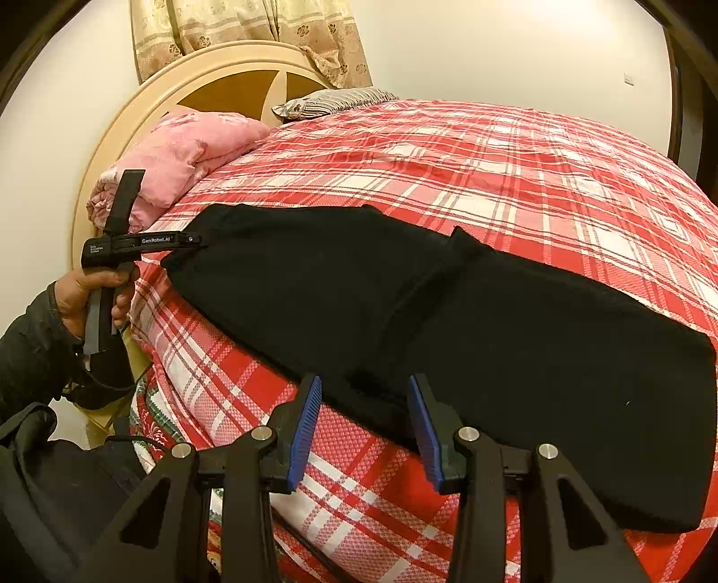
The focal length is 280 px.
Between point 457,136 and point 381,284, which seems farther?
point 457,136

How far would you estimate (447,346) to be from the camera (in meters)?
0.156

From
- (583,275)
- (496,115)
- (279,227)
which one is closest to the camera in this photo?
(583,275)

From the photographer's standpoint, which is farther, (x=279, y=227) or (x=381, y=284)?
(x=279, y=227)

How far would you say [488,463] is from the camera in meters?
0.060

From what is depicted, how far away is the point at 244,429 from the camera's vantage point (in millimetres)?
169

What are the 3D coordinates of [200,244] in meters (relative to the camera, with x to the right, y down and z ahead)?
(-0.202, -0.081, 0.295)

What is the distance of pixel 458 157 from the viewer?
0.391 metres

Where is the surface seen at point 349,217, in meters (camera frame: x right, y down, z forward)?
(-0.012, -0.088, 0.255)

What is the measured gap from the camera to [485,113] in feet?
2.304

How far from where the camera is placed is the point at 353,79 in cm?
133.6

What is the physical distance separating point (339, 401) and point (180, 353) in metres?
0.187

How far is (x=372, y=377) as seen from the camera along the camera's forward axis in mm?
156

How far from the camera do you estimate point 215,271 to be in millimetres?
263

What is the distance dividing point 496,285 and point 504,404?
8.4 cm

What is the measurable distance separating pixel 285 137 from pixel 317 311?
792 millimetres

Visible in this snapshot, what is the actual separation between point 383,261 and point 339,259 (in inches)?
1.51

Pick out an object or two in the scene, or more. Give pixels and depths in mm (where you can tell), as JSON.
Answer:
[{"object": "pants", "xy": [494, 323], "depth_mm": 156}, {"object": "round headboard", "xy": [216, 85]}]
